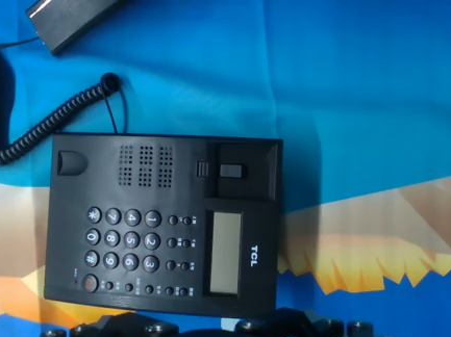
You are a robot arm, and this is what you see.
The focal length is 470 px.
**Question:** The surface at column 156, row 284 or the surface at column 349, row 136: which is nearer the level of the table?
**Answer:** The surface at column 349, row 136

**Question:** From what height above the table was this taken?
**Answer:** 422 millimeters

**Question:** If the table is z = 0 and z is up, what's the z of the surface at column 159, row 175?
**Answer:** 37 millimeters

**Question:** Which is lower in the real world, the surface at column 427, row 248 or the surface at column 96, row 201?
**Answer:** The surface at column 427, row 248

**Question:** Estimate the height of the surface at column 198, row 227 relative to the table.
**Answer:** 45 millimeters

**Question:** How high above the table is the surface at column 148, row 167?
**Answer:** 35 millimeters

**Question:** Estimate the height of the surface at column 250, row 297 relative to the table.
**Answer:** 48 millimeters

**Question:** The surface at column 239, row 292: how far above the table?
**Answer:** 47 millimeters

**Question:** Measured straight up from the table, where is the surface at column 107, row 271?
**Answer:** 28 millimeters

